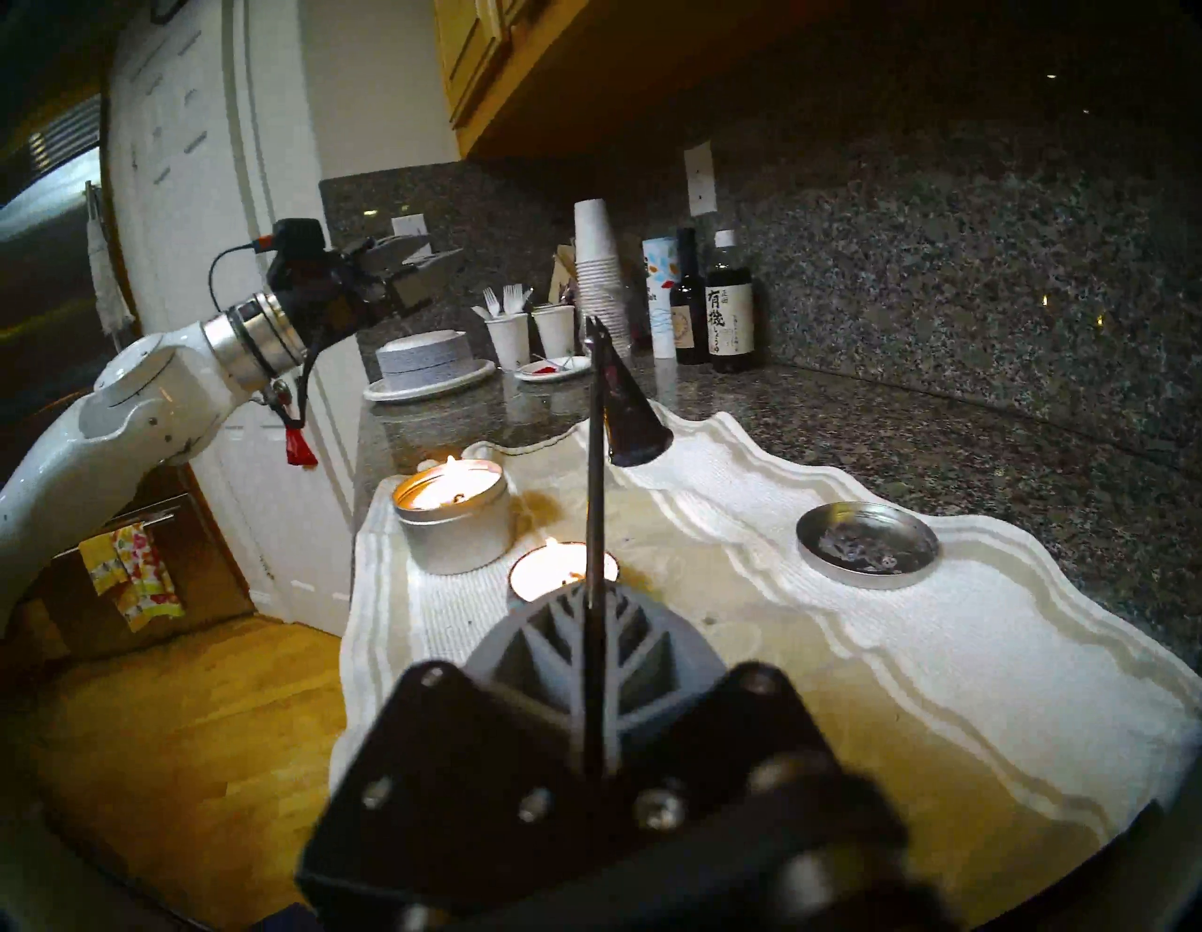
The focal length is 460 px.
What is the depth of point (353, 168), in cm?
86.5
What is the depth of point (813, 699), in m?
0.180
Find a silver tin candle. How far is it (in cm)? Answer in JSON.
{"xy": [451, 520], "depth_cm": 28.9}
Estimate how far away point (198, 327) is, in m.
0.332
